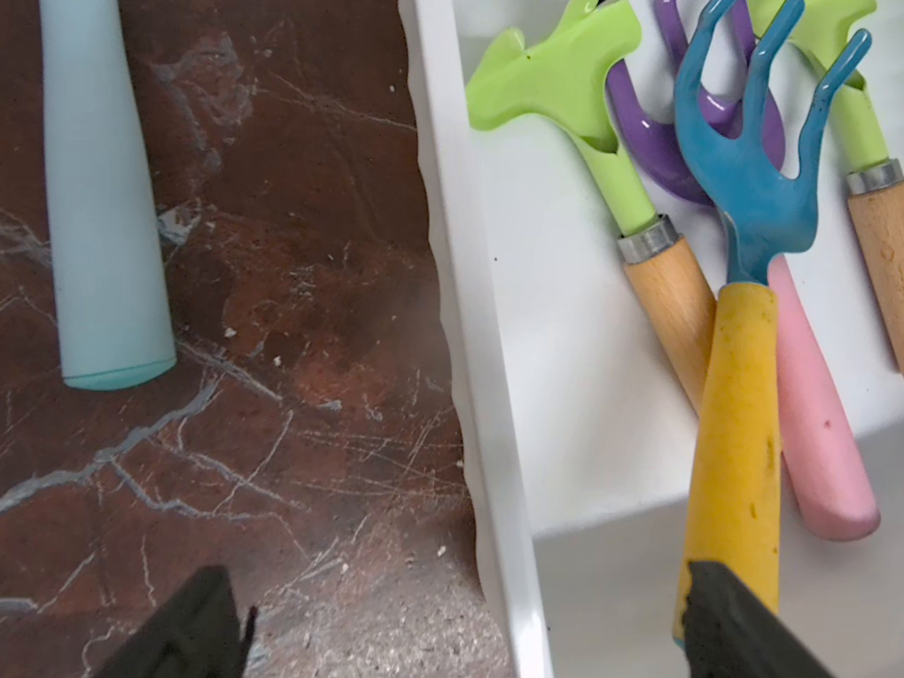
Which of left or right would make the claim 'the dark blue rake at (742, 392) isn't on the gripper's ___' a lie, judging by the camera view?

right

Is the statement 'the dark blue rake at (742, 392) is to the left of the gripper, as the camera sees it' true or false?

false

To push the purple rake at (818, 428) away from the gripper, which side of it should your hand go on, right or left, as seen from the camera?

left

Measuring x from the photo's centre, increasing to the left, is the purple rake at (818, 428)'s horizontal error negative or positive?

negative

